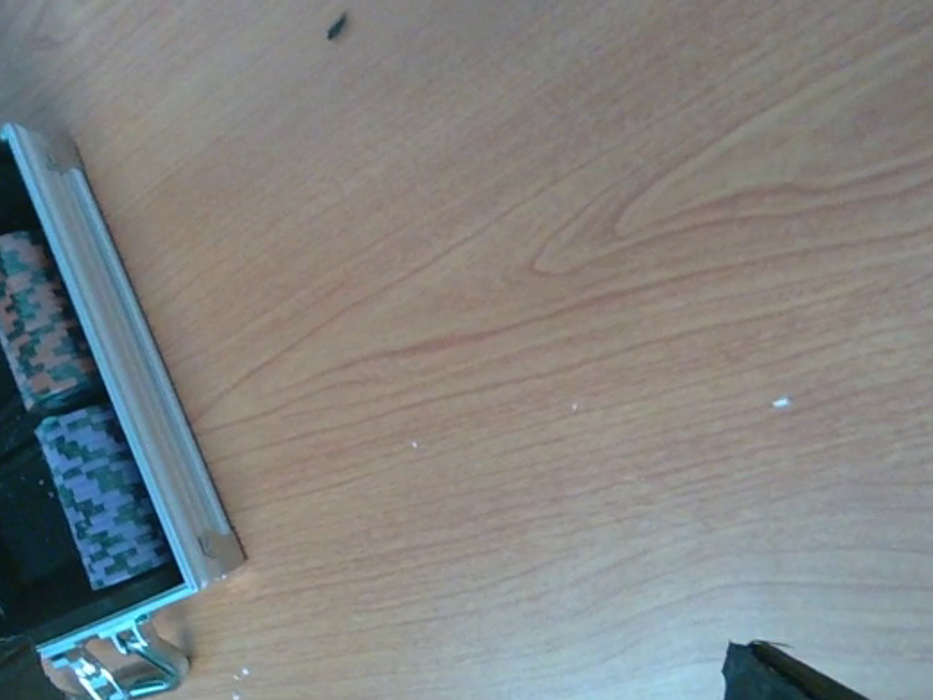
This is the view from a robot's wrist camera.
[request] What's the horizontal offset of the case handle from the tool tip in this view?
[reply] About 10.0 centimeters left.
[request] How far is the case handle from me, looking through this camera?
[reply] Roughly 30.9 centimeters from the viewpoint.
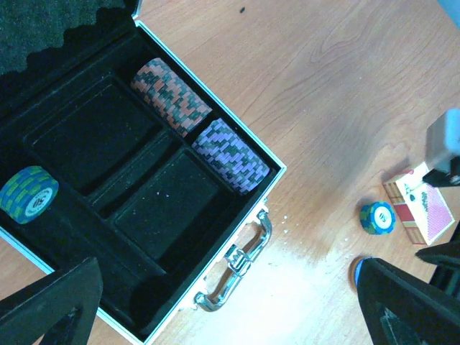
[request] What's the horizontal offset of the case handle from the tool tip in this view?
[reply] About 1.1 centimeters right.
[request] How far is the case handle from me, looking through this camera?
[reply] Roughly 26.2 centimeters from the viewpoint.
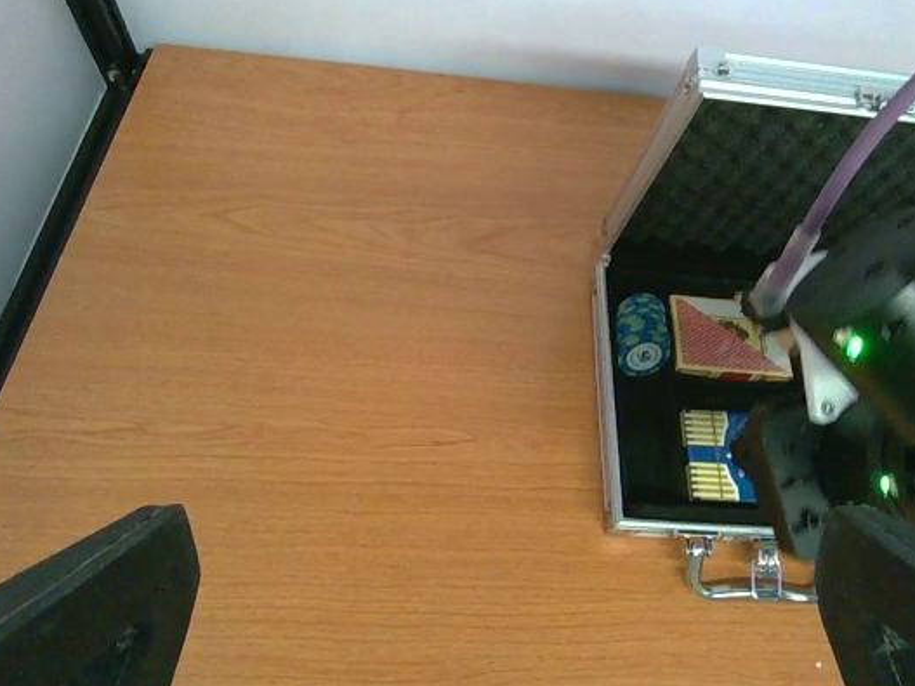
[request] What's the horizontal offset of the case handle from the tool tip in this view?
[reply] About 17.1 centimeters right.
[request] How far is the case handle from me, looking through this camera?
[reply] Roughly 44.4 centimeters from the viewpoint.
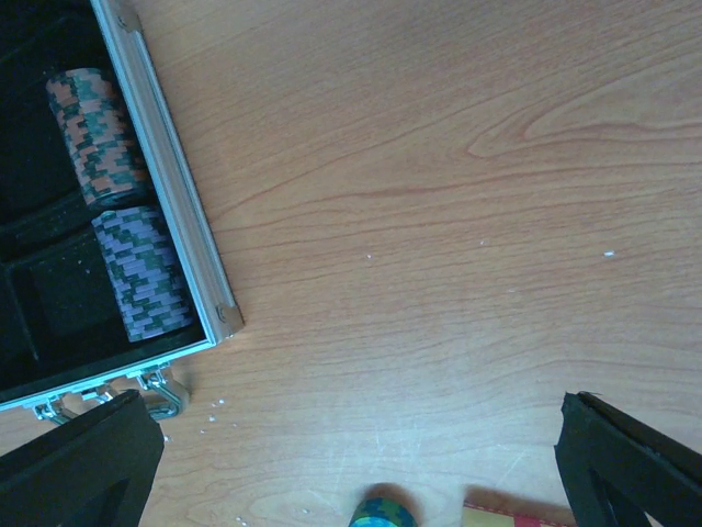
[request] What's the horizontal offset of the case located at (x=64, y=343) from the tool tip in this view?
[reply] About 20.0 centimeters left.
[request] How far is the case from me, looking through this camera?
[reply] Roughly 29.0 centimeters from the viewpoint.
